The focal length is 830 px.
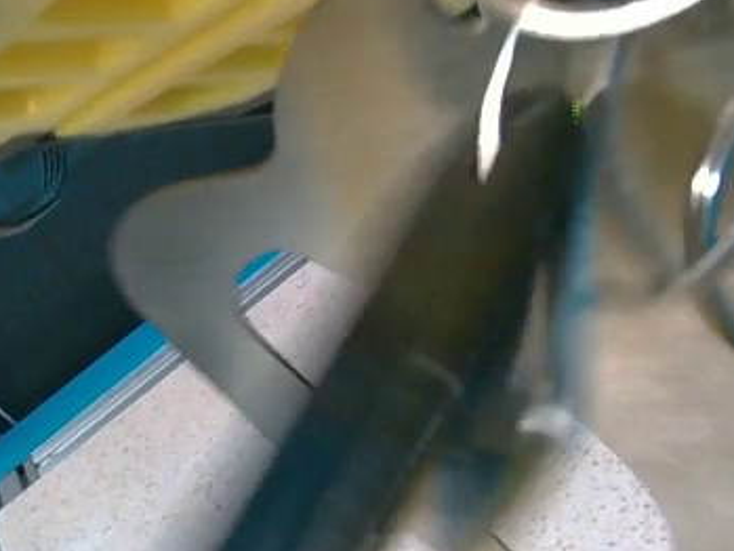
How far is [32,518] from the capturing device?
66.0 cm

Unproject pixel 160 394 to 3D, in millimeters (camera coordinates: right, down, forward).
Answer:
(-180, 104, 705)

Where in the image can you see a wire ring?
(596,24)

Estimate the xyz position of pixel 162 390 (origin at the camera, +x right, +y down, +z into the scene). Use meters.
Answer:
(-0.178, 0.100, 0.705)

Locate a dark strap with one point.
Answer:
(402,369)

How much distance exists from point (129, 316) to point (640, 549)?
50.9 cm

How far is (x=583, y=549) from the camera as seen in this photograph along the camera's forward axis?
0.487m

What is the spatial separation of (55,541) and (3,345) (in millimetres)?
193

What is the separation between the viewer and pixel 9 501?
2.313 feet

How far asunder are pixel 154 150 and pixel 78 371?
233 millimetres

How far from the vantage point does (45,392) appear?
77.1 centimetres

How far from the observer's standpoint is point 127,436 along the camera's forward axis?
0.684m

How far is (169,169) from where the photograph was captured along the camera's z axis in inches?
29.14

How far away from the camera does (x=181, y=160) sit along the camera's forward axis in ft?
2.440

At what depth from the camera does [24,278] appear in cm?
70.7
